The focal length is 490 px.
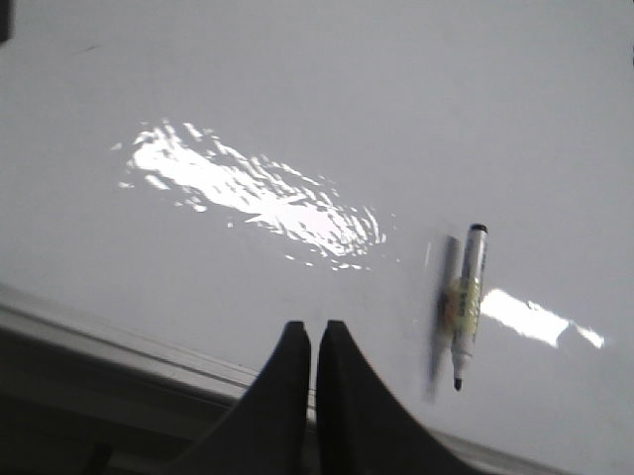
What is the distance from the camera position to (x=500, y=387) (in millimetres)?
380

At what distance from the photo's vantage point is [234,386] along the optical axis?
0.264m

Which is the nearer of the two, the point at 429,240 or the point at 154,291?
the point at 154,291

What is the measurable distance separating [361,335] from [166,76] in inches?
7.79

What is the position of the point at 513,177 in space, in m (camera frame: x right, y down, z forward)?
(0.182, -0.037, 0.455)

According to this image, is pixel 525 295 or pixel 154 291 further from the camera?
pixel 525 295

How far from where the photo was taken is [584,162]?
0.541 metres

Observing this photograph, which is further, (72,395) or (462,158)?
(462,158)

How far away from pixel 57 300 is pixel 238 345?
9.3 cm

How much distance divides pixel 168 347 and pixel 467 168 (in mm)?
286

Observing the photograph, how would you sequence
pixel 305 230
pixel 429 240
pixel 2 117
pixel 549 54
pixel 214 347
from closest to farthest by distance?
pixel 2 117, pixel 214 347, pixel 305 230, pixel 429 240, pixel 549 54

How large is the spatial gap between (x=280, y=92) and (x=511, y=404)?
294mm

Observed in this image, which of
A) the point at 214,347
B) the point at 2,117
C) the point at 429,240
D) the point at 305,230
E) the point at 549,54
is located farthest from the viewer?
the point at 549,54

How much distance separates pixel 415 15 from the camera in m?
0.429

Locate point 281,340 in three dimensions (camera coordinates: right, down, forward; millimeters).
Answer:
(-7, 25, 98)

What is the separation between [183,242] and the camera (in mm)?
265

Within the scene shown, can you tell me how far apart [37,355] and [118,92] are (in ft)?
0.450

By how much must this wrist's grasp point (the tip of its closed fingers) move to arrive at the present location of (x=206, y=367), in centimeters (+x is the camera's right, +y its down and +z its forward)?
(-5.8, 4.6, 14.2)

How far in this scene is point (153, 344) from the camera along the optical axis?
246 mm

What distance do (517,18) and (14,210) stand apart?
1.683 ft

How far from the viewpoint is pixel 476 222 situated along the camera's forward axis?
0.410 m

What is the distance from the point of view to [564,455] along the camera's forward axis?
0.406 m

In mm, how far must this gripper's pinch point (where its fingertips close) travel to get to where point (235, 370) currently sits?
164

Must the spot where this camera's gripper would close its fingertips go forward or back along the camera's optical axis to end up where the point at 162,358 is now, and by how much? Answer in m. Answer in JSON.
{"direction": "forward", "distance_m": 0.130}

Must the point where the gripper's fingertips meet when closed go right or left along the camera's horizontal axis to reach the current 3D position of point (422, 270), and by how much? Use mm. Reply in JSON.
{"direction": "right", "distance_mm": 78}

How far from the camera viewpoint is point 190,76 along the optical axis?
290mm

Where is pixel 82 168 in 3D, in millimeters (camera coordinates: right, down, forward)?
(-117, -25, 245)
